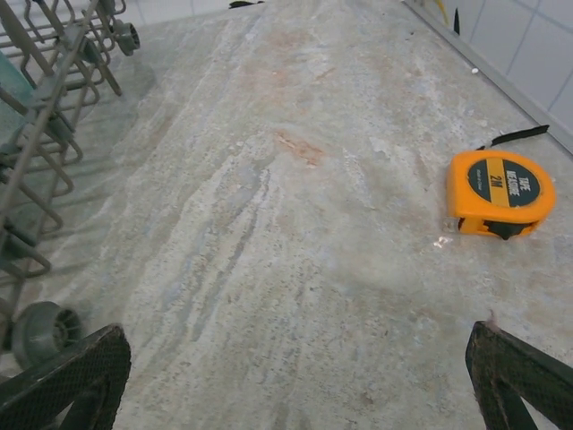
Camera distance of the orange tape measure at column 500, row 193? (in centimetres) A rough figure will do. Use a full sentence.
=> The range from the camera to the orange tape measure at column 500, row 193 is 21 centimetres.
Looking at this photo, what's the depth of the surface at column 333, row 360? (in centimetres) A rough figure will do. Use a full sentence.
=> The camera is separated from the surface at column 333, row 360 by 18 centimetres.
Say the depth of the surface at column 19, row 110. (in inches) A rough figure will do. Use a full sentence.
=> The distance from the camera to the surface at column 19, row 110 is 8 inches.
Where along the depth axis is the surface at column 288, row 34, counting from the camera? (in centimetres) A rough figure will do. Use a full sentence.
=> The depth of the surface at column 288, row 34 is 40 centimetres.
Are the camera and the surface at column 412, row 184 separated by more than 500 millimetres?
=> No
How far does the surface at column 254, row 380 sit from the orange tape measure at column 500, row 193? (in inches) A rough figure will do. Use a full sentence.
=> Between the orange tape measure at column 500, row 193 and the surface at column 254, row 380, the distance is 7 inches.
